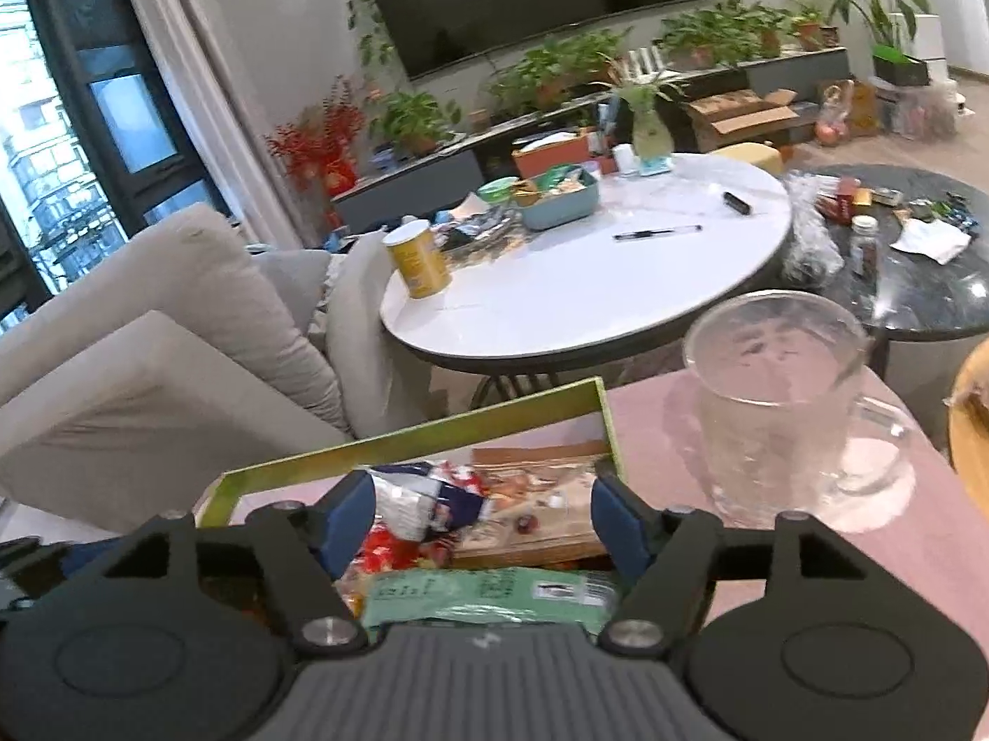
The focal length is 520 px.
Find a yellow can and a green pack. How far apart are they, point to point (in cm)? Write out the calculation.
Yellow can: pixel (416, 257), depth ≈ 85.9 cm
Green pack: pixel (498, 595), depth ≈ 18.0 cm
Gap across the image ≈ 28.5 cm
Depth gap = 85.9 - 18.0 = 67.9 cm
Total distance = √(gap across the image² + depth gap²) = √(28.5² + 67.9²) = 73.6 cm
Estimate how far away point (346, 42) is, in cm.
198.5
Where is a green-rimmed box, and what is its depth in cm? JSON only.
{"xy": [575, 402], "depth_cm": 29.2}
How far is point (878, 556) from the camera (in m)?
0.188
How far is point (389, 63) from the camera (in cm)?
203.9
